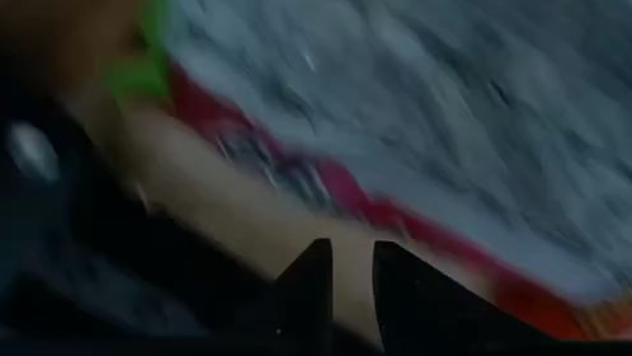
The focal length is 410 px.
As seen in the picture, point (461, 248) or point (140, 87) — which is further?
point (461, 248)

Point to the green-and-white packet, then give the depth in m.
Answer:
[289, 183], 0.122 m

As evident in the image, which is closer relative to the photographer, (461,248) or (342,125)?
(342,125)

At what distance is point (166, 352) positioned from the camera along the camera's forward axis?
0.03m

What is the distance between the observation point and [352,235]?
13.2 cm

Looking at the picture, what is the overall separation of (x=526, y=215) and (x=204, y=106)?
10.1cm

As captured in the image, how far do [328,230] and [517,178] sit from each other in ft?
0.19

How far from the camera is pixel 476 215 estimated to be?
12.7 cm

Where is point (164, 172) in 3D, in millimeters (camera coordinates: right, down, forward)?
(-45, -2, 121)

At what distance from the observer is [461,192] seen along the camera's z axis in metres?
0.12

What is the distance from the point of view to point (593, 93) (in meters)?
0.10

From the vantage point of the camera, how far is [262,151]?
4.61 inches

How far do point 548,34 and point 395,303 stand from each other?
0.240ft

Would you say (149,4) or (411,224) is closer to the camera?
(149,4)

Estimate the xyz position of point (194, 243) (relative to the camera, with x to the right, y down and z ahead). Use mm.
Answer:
(-40, 22, 137)

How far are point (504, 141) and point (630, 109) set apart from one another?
0.03 m

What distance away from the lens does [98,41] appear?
10.0 cm

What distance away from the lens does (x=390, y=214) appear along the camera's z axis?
0.13 metres
